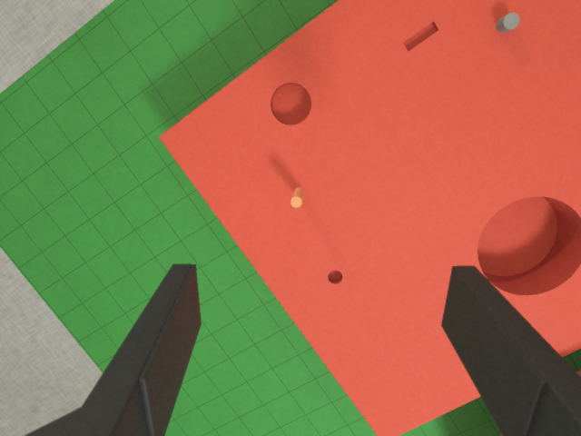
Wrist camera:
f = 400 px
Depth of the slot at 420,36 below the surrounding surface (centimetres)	0.3 centimeters
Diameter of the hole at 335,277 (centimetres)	0.8 centimeters
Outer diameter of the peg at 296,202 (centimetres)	0.5 centimeters
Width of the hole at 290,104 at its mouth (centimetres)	1.9 centimeters
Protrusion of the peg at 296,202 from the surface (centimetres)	2.4 centimeters
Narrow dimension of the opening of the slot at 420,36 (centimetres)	0.4 centimeters
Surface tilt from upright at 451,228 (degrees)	90°
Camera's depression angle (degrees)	75°
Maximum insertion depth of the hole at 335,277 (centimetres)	0.6 centimeters
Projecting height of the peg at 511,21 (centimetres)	0.8 centimeters
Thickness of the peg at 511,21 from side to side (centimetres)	0.6 centimeters
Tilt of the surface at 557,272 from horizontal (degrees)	90°
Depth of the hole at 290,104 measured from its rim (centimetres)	0.9 centimeters
